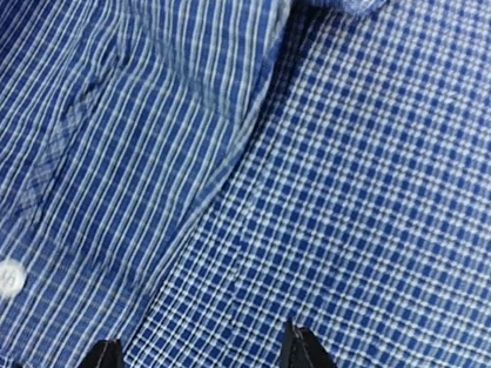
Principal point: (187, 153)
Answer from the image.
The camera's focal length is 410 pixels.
Please provide the x, y, z coordinates, in inches, of the white button in a frame centered at the closed fingertips of the gripper and aligned with the camera (x right, y up, z forward).
=> (-3.5, -0.4, 3.2)
